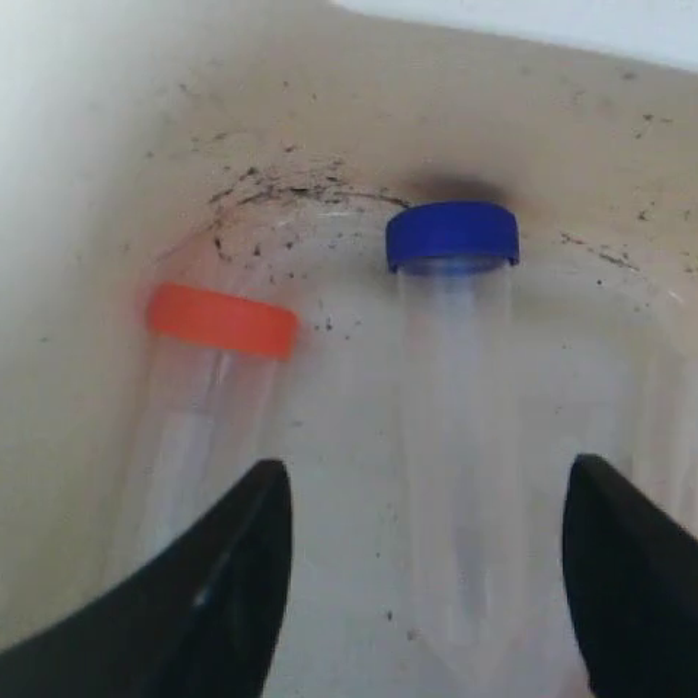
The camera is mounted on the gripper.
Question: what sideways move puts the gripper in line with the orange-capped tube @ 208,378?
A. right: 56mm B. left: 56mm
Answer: B.

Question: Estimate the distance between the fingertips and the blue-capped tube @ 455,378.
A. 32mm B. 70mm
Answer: B.

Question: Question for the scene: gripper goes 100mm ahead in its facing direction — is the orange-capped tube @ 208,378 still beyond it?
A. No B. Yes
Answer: A.

